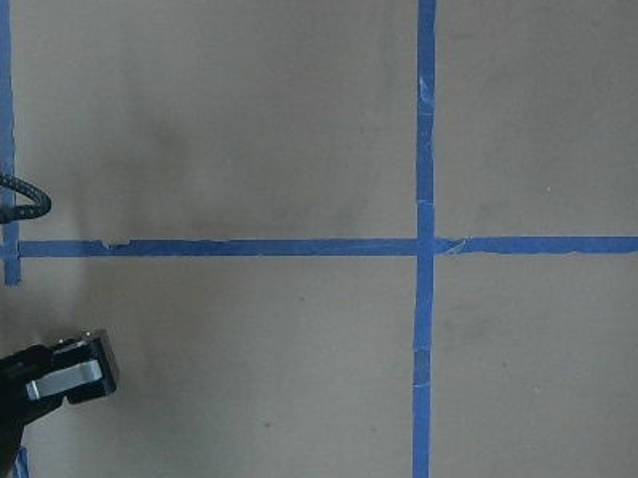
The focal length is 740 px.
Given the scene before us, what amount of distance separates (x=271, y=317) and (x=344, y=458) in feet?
0.32

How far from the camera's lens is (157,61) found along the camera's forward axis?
1.408 ft

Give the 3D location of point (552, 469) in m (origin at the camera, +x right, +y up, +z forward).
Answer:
(0.141, -0.139, 0.451)

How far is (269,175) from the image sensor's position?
1.427 ft

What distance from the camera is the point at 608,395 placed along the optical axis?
0.45m

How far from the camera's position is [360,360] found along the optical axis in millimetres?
444

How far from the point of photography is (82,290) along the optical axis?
439 millimetres

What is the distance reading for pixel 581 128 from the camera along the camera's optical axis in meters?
0.43

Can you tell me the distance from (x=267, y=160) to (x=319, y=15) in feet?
0.29

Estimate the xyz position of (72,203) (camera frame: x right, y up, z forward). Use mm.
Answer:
(-147, 21, 435)

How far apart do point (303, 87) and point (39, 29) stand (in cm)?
15.8

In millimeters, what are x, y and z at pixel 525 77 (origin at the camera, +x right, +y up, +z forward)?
(119, 93, 432)

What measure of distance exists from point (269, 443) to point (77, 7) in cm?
28.3

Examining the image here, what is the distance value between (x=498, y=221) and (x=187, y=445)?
0.23m

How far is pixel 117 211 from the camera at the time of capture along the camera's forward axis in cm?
43.5

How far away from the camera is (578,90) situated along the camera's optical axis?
43.3cm

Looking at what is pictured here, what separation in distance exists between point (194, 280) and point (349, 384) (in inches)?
4.42

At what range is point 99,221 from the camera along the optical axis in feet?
1.43
